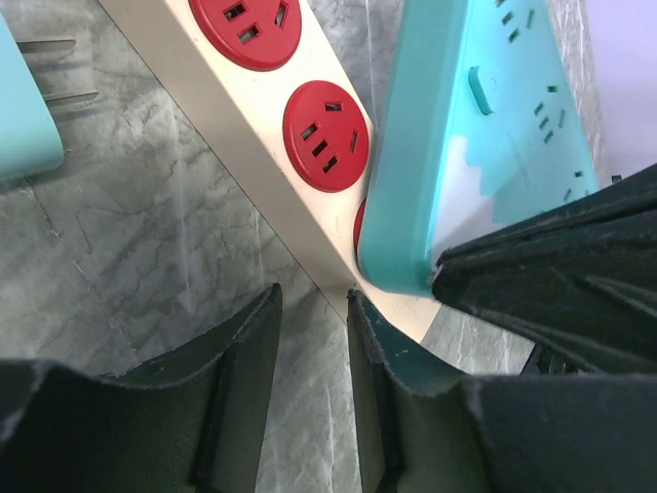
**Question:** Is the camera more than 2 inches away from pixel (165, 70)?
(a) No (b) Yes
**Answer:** b

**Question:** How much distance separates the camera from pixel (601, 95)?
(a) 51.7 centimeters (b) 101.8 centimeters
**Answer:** a

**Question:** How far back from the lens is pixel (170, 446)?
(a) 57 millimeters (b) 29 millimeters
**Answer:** a

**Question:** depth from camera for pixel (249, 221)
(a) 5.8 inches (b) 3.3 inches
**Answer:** a

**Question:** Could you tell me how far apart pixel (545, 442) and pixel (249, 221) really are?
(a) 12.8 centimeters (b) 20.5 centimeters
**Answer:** a

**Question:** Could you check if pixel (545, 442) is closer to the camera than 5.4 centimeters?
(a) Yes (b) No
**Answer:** a

